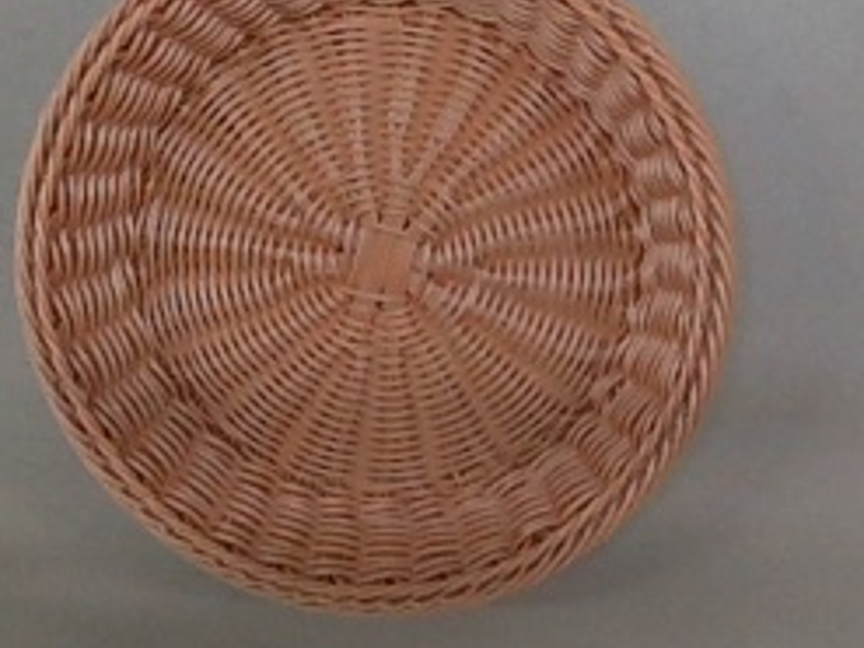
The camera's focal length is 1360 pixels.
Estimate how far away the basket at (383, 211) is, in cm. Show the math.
Actual span ≈ 29.2 cm
Opposite edges: (19, 255), (732, 255)
Span in pixels = 732 − 19 = 713 px
Distance = focal length × actual span ÷ span in pixels = 1360 × 29.2 ÷ 713 = 55.7 cm
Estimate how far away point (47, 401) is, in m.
0.617
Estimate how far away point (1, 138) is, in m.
0.597
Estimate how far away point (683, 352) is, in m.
0.571
